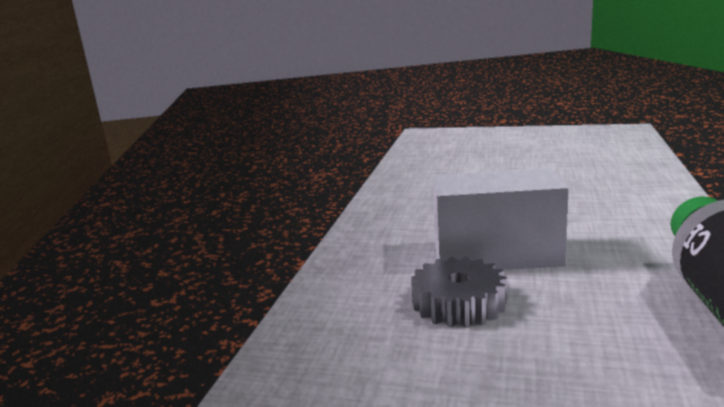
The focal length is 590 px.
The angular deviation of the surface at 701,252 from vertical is 23°.
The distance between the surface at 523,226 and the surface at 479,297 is 6.8 cm.
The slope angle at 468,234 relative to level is 90°.
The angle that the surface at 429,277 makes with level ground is 0°.
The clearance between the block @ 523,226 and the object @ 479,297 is 1.0 cm.
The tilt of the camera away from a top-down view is 69°.
